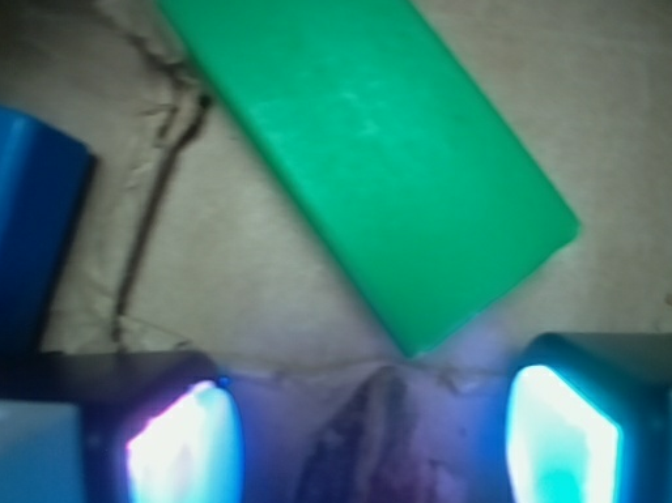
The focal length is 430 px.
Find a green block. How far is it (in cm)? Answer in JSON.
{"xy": [407, 173], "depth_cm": 5.7}
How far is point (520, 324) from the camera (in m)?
0.069
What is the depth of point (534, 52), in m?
0.075
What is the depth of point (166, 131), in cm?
6.8
